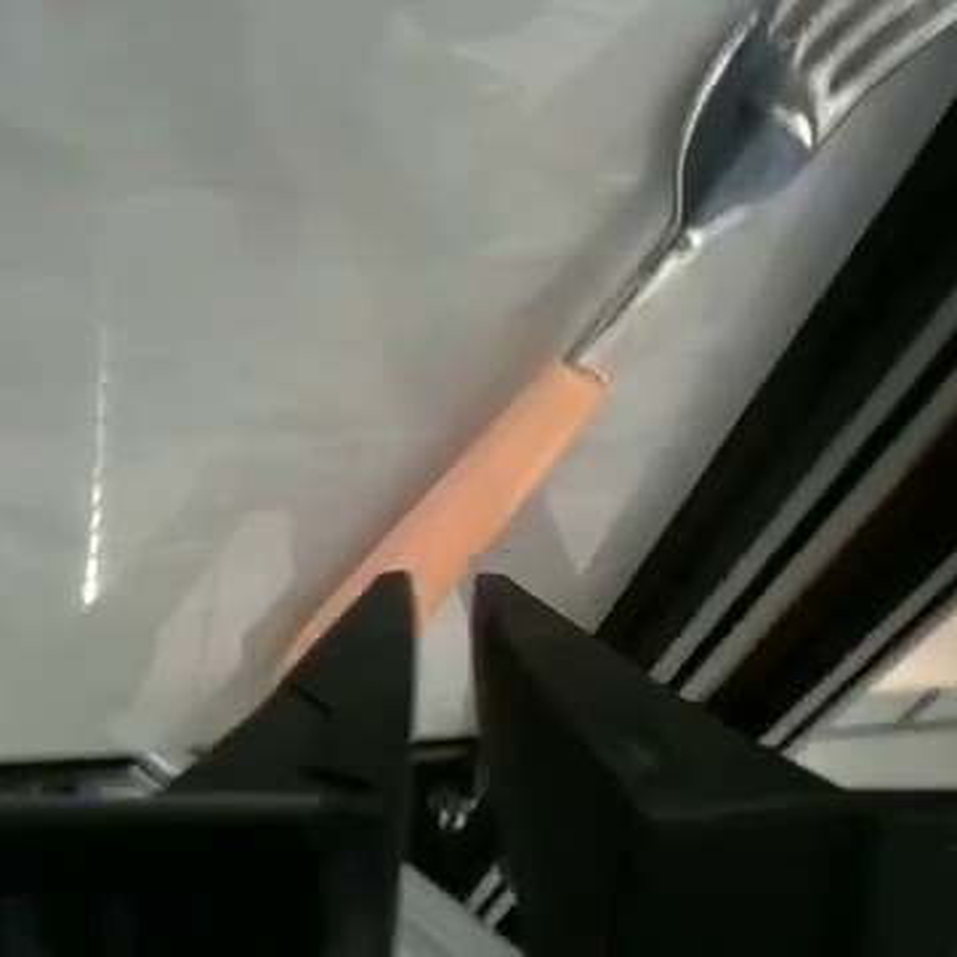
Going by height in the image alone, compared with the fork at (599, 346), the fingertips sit lower.
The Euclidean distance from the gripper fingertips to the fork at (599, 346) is 0.04 m.
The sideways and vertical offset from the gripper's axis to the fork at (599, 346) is 0.02 m right and 0.03 m up.
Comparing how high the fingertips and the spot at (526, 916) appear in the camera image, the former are higher.
